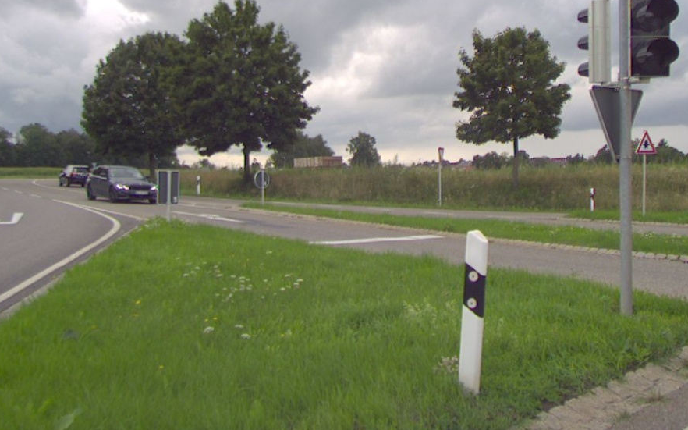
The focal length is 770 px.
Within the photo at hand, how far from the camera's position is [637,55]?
729cm

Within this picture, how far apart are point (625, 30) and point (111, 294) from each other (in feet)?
18.1

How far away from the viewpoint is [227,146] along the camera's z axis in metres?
43.7

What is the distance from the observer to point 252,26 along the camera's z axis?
142ft

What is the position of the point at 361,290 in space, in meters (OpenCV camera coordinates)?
(0.18, 0.75, 8.09)

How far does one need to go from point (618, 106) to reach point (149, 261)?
18.4ft

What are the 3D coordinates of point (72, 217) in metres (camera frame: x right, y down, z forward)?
(-7.19, 0.05, 20.36)

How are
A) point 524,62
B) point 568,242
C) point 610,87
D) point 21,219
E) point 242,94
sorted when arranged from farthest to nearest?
point 242,94, point 524,62, point 21,219, point 568,242, point 610,87

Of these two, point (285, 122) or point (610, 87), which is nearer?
point (610, 87)

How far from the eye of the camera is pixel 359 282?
29.0 feet

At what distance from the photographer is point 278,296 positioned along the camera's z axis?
7.62 meters

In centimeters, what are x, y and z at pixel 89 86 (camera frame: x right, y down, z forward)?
(-1982, -967, 5952)

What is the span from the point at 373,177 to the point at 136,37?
85.3 feet

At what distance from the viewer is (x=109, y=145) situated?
60.4m

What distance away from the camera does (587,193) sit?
126ft

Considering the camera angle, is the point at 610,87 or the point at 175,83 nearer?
the point at 610,87

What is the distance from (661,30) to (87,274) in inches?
250

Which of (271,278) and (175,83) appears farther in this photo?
(175,83)

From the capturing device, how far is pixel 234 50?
41765mm

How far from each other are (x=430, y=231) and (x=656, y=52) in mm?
11019

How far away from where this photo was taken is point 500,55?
121 ft

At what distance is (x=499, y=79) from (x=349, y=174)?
947 cm

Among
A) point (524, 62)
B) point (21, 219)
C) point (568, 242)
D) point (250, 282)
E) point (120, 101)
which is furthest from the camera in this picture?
point (120, 101)
